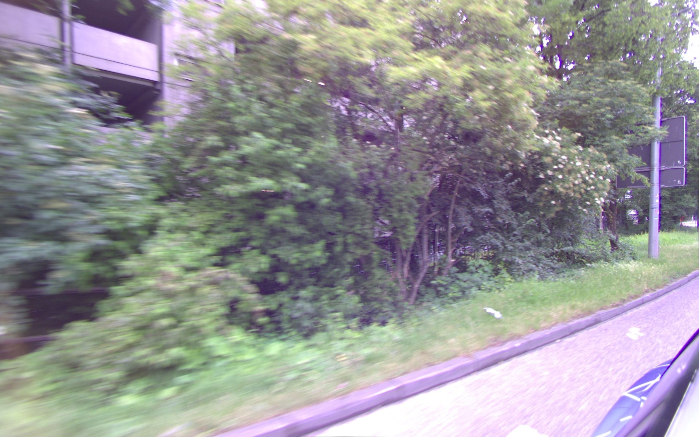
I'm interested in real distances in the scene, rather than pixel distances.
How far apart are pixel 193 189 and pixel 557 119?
878 centimetres

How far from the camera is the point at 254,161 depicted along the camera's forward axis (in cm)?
485

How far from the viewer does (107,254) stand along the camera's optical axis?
4350 mm

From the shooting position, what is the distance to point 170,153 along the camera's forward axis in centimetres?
544

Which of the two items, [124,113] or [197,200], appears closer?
[197,200]

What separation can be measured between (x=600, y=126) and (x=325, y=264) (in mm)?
8620

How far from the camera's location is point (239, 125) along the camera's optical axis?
491 cm

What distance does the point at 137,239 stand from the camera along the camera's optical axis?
14.9 ft

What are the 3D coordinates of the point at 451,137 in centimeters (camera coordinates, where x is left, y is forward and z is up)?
(-278, 937, 193)

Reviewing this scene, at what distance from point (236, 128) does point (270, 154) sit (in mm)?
689

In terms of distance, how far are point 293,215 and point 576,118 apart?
849cm

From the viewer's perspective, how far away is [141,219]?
4.31 meters

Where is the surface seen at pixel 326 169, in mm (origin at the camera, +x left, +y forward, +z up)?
(272, 5404, 648)

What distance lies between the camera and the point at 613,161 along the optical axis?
30.2ft

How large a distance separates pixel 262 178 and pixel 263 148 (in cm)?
45

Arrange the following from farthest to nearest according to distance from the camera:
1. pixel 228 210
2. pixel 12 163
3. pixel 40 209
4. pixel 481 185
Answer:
pixel 481 185 > pixel 228 210 > pixel 12 163 > pixel 40 209

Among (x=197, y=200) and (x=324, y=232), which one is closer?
(x=197, y=200)

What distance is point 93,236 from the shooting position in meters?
3.87

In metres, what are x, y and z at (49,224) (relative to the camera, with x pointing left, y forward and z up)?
(2.85, 3.48, -0.09)

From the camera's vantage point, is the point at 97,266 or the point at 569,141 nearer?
the point at 97,266

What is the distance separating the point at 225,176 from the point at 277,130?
3.20 ft

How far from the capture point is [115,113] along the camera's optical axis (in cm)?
630

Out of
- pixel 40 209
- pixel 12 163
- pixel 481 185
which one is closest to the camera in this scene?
pixel 40 209
